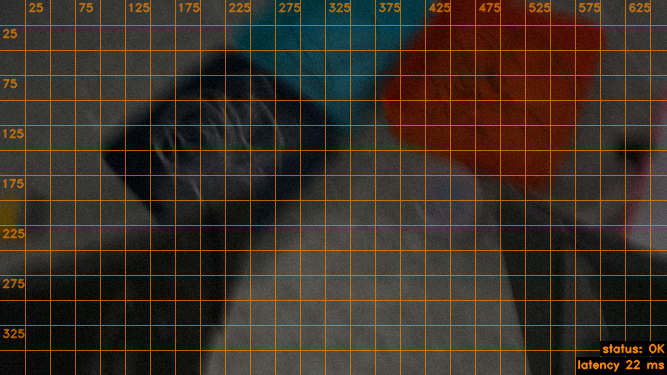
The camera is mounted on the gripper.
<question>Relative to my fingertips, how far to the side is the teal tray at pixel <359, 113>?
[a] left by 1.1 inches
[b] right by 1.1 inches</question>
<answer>a</answer>
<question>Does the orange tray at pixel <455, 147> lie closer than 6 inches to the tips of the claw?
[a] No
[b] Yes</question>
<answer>a</answer>
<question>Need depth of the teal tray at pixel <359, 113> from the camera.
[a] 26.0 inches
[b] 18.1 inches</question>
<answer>b</answer>
